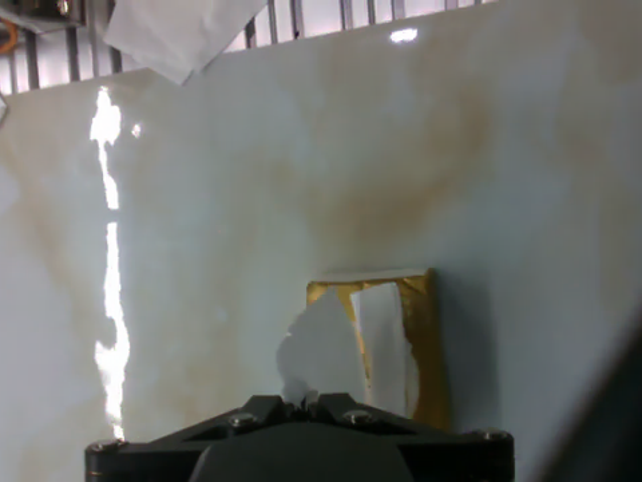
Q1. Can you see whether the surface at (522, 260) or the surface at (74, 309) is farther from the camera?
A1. The surface at (74, 309)

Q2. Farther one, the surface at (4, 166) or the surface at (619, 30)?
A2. The surface at (4, 166)

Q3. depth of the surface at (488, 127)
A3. Approximately 17.8 inches

